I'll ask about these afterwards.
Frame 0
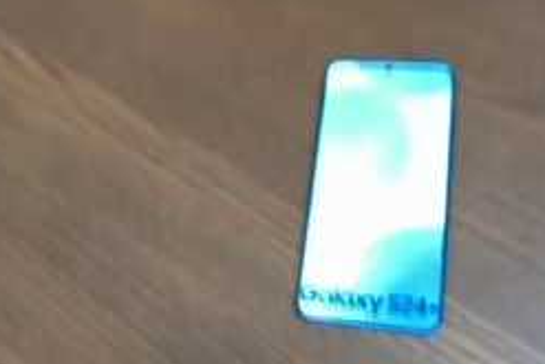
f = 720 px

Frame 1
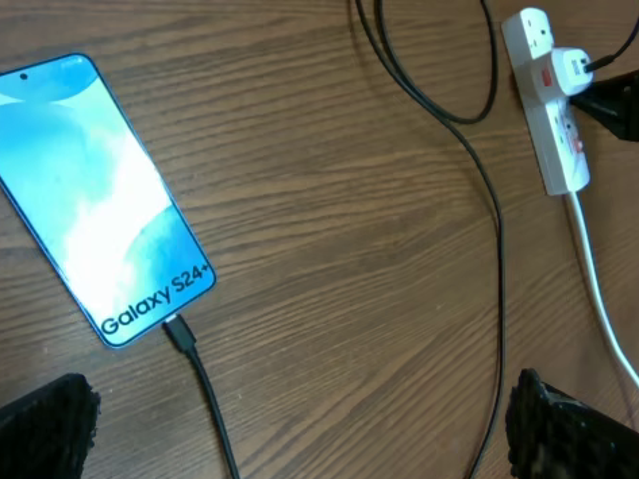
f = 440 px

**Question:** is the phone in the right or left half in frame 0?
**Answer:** Right.

